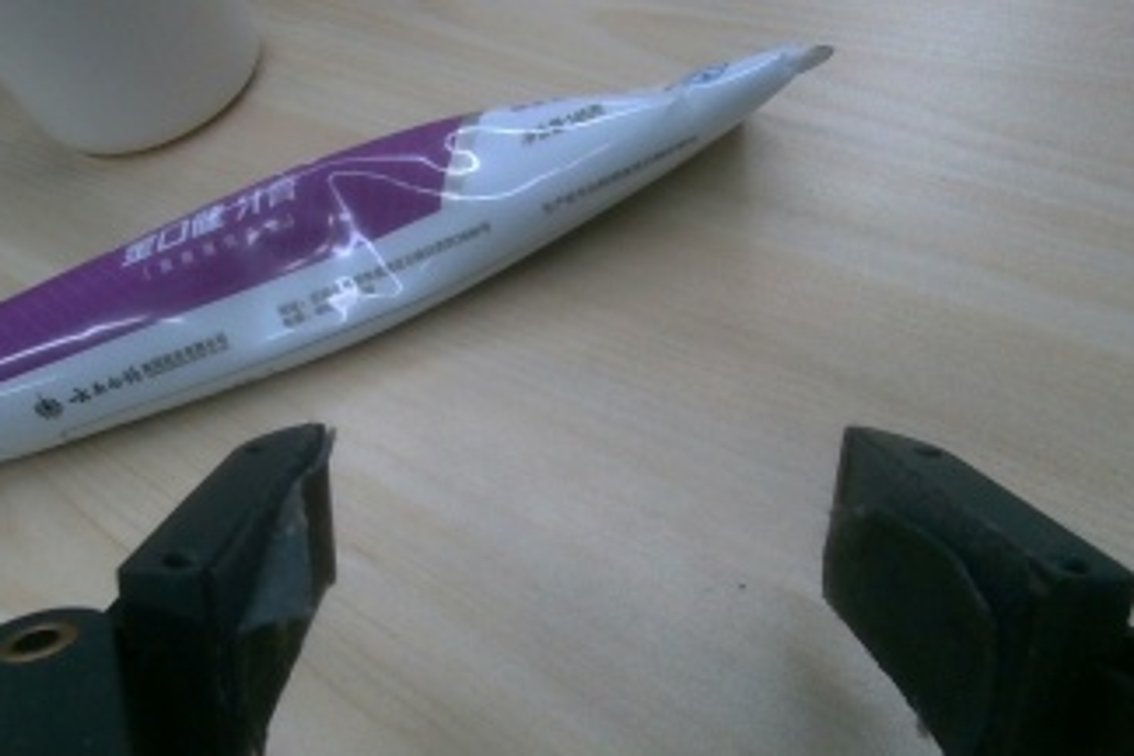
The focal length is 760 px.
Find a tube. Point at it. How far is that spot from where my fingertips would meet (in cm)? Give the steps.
Where the fingertips would meet: at (569, 464), depth ≈ 11.2 cm
Tube: at (295, 246), depth ≈ 15.1 cm
Forward = object depth - fingertip depth = 15.1 - 11.2 = 3.9 cm
Right of the fingertips ≈ -5.1 cm
Down from the fingertips ≈ -4.1 cm
Distance = √(forward² + right² + down²) = √(3.9² + (-5.1)² + (-4.1)²) = 7.6 cm
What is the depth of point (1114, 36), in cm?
17.2
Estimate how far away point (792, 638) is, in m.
0.119
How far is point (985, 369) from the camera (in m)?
0.136
